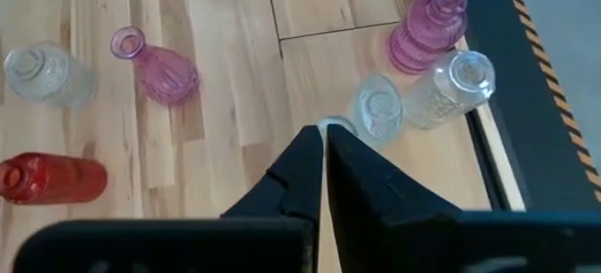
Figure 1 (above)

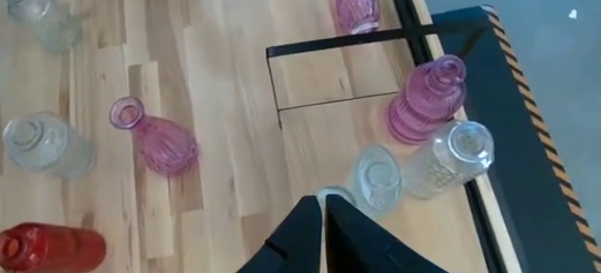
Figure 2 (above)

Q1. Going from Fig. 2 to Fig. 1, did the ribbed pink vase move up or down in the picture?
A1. Up.

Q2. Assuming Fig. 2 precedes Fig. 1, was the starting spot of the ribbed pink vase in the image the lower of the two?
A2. Yes.

